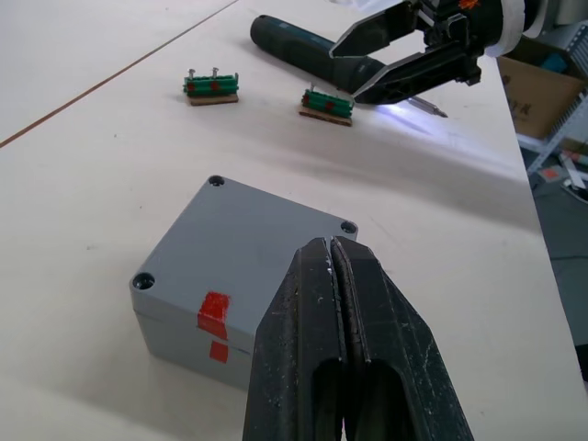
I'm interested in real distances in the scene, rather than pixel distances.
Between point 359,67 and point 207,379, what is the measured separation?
0.315 meters

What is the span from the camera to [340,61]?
362mm

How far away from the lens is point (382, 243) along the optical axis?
0.799 feet

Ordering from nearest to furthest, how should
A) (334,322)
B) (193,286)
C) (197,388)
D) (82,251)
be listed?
(334,322) < (193,286) < (197,388) < (82,251)

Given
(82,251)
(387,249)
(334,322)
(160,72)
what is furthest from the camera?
(160,72)

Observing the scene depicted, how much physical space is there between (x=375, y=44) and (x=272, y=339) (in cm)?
31.1

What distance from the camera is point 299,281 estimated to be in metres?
0.071

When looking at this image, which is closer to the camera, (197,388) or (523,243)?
(197,388)

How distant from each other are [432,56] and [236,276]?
20.6 centimetres

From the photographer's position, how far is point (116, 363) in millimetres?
159

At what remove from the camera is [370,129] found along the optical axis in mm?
343

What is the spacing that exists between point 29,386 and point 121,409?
0.127 feet

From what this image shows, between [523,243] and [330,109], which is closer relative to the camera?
[523,243]

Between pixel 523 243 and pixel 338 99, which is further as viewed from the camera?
pixel 338 99

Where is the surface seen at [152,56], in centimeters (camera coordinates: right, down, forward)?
(-13.8, -15.8, 34.9)

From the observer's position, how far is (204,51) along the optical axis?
37.7 centimetres

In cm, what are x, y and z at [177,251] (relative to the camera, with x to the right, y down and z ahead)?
(-4.5, 1.3, 14.1)

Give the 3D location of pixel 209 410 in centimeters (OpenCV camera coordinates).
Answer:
(-3.6, 8.3, 15.4)

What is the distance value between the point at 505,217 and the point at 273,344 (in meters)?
0.296

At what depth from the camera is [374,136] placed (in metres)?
0.335

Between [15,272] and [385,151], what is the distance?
10.93 inches

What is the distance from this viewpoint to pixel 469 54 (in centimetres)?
24.5

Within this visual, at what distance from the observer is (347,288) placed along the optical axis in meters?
0.072
